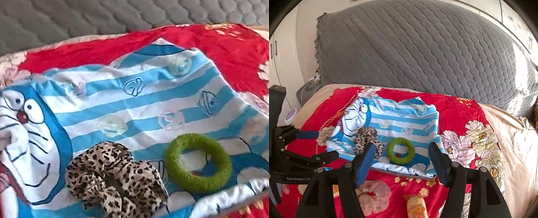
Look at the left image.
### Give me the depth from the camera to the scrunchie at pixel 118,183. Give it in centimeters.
24.9 centimeters

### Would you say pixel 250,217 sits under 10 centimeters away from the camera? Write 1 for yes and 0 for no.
0

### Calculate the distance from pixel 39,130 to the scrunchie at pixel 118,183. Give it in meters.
0.123 meters

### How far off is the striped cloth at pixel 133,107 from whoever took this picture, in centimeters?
35.2 centimeters

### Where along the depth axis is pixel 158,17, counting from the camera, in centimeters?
58.6 centimeters

